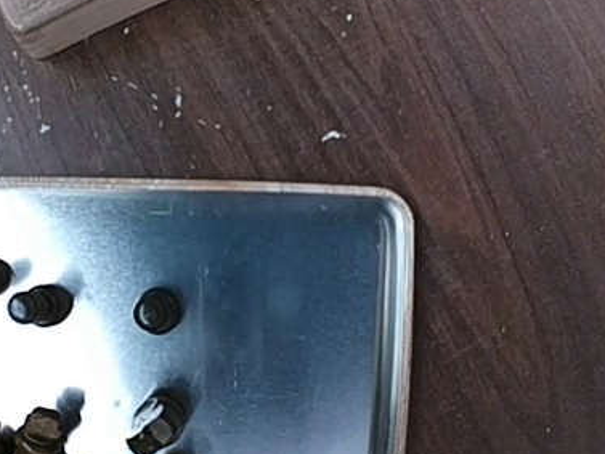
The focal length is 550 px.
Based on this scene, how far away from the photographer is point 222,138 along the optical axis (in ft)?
0.616

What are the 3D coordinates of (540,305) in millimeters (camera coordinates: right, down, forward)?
(93, 30, 198)

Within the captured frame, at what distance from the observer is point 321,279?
18.6cm

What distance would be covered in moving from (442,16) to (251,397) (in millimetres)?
163

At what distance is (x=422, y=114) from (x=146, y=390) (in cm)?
14.0

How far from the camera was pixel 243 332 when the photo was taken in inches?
7.10

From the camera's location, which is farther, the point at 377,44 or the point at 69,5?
the point at 377,44

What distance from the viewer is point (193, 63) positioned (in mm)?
189

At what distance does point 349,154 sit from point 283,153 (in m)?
0.024

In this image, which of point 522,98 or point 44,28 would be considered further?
point 522,98

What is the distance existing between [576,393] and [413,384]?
0.074 m

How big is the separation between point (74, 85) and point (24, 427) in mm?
120

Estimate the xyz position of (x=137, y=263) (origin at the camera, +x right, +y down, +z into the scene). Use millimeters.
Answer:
(-56, 12, 178)

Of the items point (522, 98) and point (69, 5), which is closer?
point (69, 5)

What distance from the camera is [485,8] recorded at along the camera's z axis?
0.209 metres

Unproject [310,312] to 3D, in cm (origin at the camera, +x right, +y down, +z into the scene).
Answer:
(0.3, 2.9, 18.4)

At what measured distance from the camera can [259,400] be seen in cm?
17.9

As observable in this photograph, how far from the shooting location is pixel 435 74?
0.662 ft

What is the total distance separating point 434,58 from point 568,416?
153mm

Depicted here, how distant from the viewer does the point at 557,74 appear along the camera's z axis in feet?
0.691

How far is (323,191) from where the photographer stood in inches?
7.11
